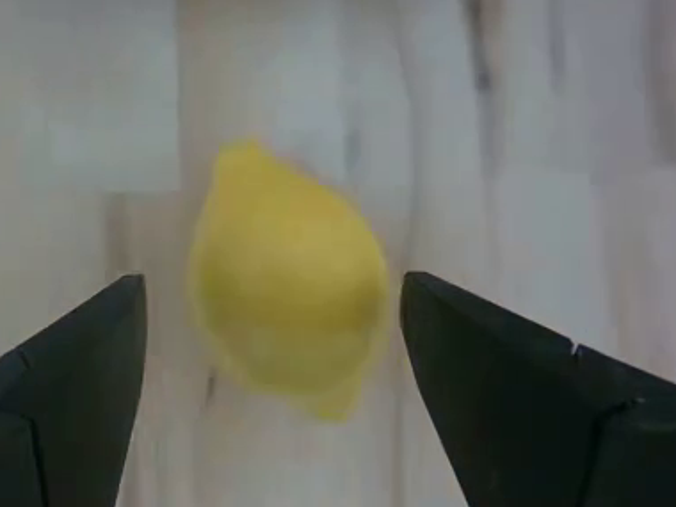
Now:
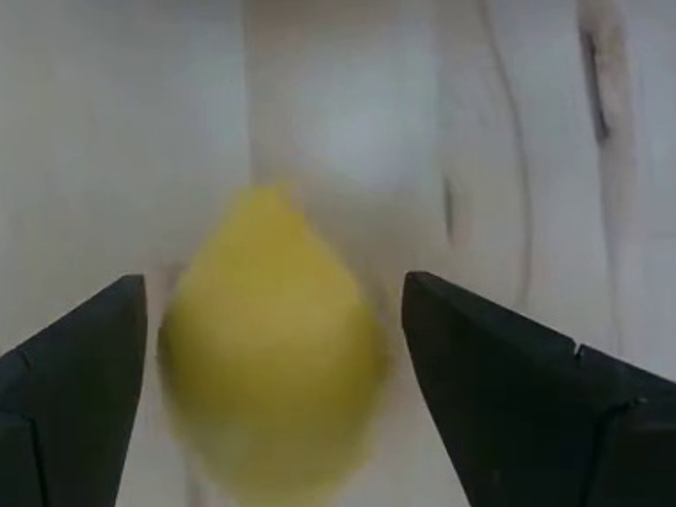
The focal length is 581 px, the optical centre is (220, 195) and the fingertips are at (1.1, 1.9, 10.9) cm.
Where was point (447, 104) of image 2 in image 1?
[354, 61]
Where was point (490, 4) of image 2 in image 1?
out of view
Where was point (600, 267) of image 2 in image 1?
[479, 198]
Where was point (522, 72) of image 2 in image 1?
[415, 33]
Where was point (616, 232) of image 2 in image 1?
[495, 168]
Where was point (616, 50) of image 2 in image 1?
[495, 14]
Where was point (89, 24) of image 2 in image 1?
out of view
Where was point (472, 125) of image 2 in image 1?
[374, 78]
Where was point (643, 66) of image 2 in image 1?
[515, 28]
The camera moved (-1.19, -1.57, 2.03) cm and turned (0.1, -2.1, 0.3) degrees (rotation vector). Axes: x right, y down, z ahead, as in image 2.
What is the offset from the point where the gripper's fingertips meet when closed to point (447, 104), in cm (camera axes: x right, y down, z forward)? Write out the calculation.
In image 1: (354, 61)
Lens distortion: small
Corrected for the turn = (354, 61) rotated by (-0.1, 2.1, -0.3) degrees = (376, 60)
Shift in x = 376 - 447 = -71 px
Pixels from centre = 376 - 220 = 156 px
Depth = (focal length × move right - pixels from centre × move ahead) / shift = (581 × (-1.19) - 156 × 2.03) / (-71) = (-691.39 - 316.68) / (-71) = -1008.07 / (-71) = 14.2 cm
Right of the camera = (x - centre x) × depth / focal length = (447 - 220) × 14.2 / 581 = 5.5 cm
Down from the camera = (y - centre y) × depth / focal length = (104 - 195) × 14.2 / 581 = -2.2 cm
Offset = (right, down, depth) - fingertips = (5.5, -2.2, 14.2) - (1.1, 1.9, 10.9) = (4.4, -4.1, 3.3) cm
If I closed now, would that point be between the fingertips? no
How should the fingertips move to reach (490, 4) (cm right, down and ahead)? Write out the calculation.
In image 1: out of view, so can't triangulate
Depth by eye ≈ 13.4 cm
Right of the camera = (x - centre x) × depth / focal length = (490 - 220) × 13.4 / 581 = 6.2 cm
Down from the camera = (y - centre y) × depth / focal length = (4 - 195) × 13.4 / 581 = -4.4 cm
Offset = (right, down, depth) - fingertips = (6.2, -4.4, 13.4) - (1.1, 1.9, 10.9) = (5.1, -6.3, 2.5) cm
If I closed now, would that point be between the fingertips? no
